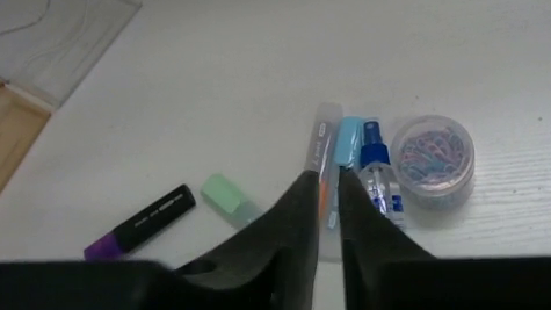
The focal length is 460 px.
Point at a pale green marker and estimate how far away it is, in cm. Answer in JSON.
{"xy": [223, 196], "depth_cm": 38.8}
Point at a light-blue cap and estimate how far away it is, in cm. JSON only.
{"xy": [349, 128], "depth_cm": 38.6}
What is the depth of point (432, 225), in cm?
35.1
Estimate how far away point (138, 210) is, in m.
0.421
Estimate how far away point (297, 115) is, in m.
0.423
